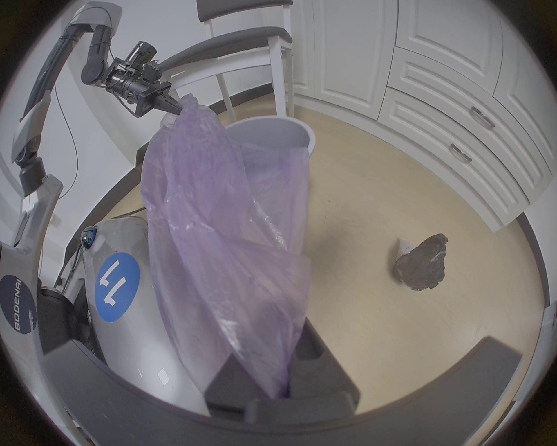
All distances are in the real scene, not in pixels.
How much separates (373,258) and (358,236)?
7.1 centimetres

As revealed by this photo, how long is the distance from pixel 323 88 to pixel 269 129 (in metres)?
0.668

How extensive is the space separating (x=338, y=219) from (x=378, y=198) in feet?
0.568

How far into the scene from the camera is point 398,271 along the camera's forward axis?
294 mm

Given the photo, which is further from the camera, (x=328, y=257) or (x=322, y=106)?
(x=322, y=106)

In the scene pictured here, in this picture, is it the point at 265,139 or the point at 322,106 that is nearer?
the point at 265,139

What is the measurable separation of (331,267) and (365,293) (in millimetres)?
107

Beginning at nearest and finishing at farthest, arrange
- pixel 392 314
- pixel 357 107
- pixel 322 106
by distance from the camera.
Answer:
pixel 392 314
pixel 357 107
pixel 322 106

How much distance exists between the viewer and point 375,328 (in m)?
0.271

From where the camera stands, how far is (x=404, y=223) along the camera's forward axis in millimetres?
388

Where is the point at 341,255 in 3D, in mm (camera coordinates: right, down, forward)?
(164, 84, 369)

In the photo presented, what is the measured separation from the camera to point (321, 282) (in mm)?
344

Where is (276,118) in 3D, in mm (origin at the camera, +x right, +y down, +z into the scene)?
(-5, -233, 292)

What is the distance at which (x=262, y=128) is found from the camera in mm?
321

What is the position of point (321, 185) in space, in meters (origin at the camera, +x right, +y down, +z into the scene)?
(0.145, -0.128, 0.493)

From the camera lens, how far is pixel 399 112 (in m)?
0.443

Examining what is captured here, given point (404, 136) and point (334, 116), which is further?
point (334, 116)

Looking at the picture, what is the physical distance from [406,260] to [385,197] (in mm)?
260

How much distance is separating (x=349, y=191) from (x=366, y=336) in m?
0.419

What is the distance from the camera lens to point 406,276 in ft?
0.826

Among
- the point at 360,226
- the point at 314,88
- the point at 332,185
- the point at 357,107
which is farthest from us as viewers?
the point at 314,88

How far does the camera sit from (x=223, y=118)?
2.889ft

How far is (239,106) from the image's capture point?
0.973m
